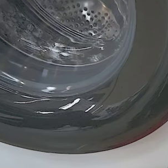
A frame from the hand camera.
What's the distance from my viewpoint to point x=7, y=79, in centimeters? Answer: about 50.6 centimetres
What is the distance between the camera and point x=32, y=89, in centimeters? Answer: about 50.0 centimetres
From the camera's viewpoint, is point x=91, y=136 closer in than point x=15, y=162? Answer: yes
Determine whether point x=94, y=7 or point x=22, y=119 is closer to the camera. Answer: point x=94, y=7
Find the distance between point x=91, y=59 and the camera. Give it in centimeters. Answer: about 45.3 centimetres
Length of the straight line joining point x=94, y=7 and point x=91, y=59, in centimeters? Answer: about 8.1 centimetres
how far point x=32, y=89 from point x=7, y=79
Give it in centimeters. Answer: about 4.0 centimetres
